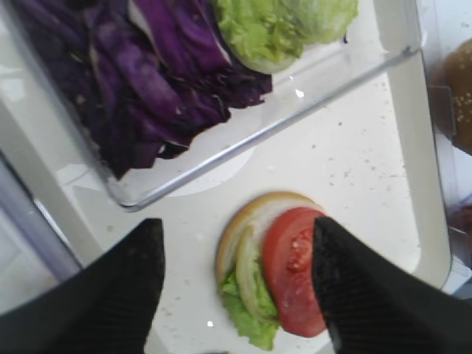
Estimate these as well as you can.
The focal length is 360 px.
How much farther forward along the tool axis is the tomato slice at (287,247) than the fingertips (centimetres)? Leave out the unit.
8.7

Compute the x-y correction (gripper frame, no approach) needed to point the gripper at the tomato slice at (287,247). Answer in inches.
right: 1.2; down: 2.5

